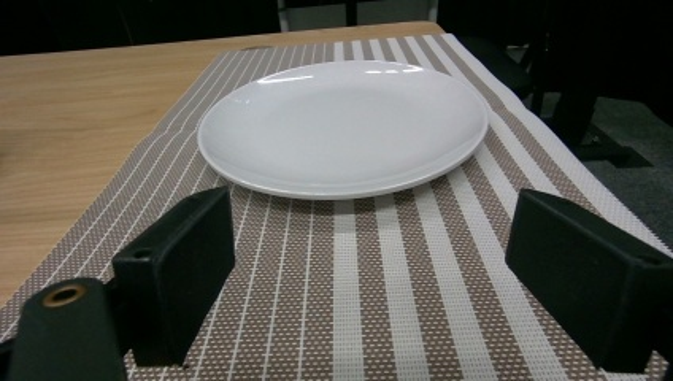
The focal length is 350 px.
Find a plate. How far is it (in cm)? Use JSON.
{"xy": [342, 126], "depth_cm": 25.6}
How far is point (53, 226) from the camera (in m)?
0.200
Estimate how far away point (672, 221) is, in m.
0.875
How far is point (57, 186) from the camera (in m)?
0.233
